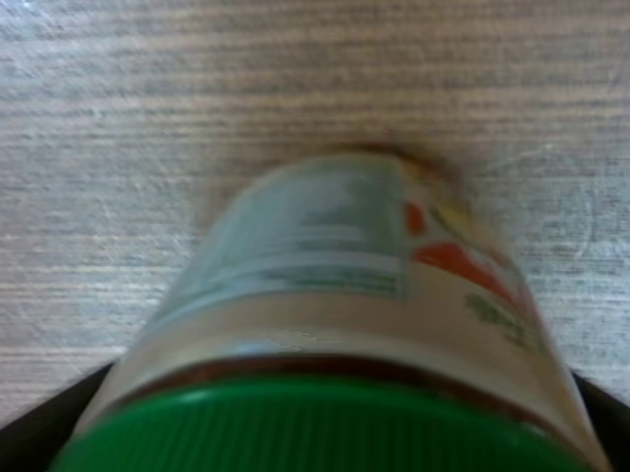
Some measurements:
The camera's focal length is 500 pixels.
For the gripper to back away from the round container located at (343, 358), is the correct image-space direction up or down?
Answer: Down
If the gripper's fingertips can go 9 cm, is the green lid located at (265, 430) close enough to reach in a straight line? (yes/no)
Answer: Yes
